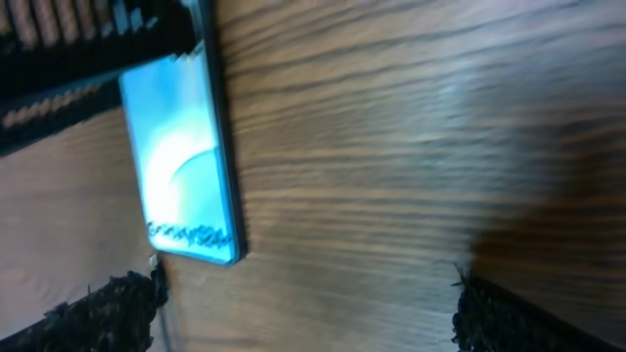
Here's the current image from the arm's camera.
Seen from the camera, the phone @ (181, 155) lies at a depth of 15.8 cm.
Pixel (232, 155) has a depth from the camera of 14.8 cm.
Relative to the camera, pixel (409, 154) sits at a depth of 10.5 cm.
